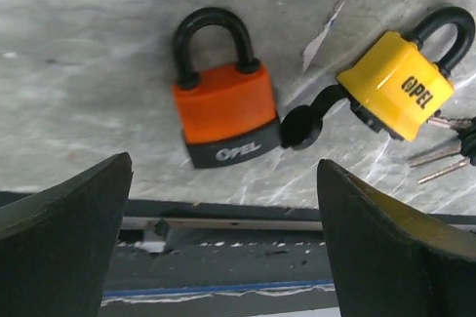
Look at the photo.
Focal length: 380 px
### Dragging the mouse pointer from the orange padlock at (225, 101) to the yellow padlock at (394, 89) in this image, which way would it move, right or left? Return JSON.
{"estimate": "right"}

### If a cloth is pulled across the picture starting from the right edge, which gets covered first: the yellow padlock at (394, 89) or the orange padlock at (225, 101)? Return JSON.
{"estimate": "the yellow padlock"}

